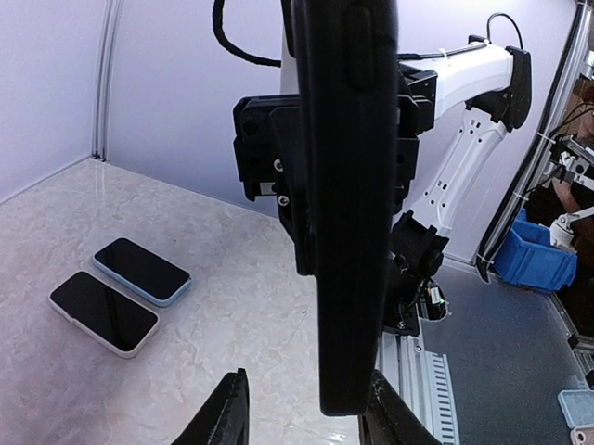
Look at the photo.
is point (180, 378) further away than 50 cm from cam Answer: No.
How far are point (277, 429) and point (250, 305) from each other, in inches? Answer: About 7.4 in.
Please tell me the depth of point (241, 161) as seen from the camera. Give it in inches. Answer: About 6.9 in.
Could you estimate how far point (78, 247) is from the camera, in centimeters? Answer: About 43.8 cm.
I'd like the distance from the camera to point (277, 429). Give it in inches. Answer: About 11.8 in.
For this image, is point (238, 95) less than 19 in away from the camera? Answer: No.
